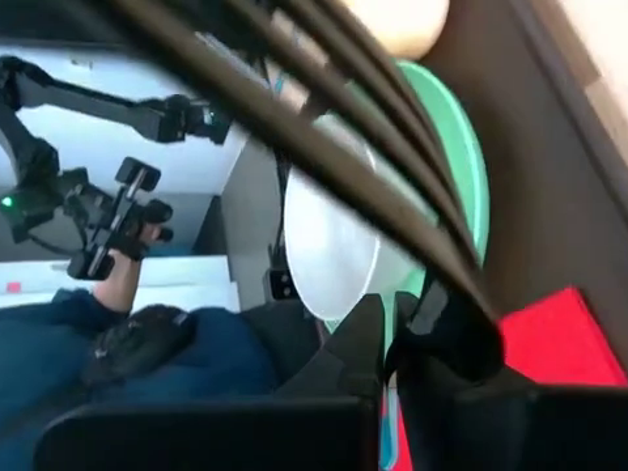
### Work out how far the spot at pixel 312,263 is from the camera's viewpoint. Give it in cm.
42.6 cm

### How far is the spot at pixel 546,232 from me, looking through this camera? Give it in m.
0.249 m

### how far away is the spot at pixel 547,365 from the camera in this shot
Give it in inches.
9.4 in

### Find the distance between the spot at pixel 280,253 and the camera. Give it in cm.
58.7 cm

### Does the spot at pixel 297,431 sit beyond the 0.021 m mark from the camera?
Yes

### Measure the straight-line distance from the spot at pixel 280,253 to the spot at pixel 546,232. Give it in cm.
38.7 cm

